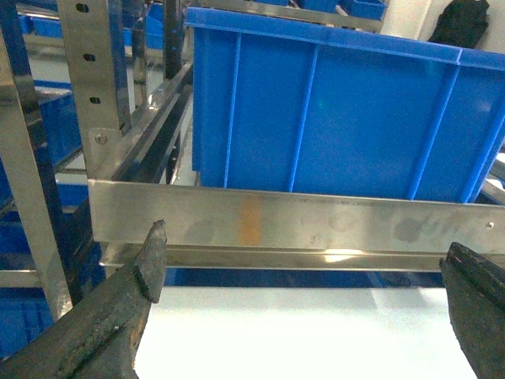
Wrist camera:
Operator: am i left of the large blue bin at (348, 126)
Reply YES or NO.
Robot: YES
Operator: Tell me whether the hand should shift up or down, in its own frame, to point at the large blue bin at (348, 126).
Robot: You'd move down.
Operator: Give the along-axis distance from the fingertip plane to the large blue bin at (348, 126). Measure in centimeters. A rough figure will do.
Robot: Looks like 23 cm.
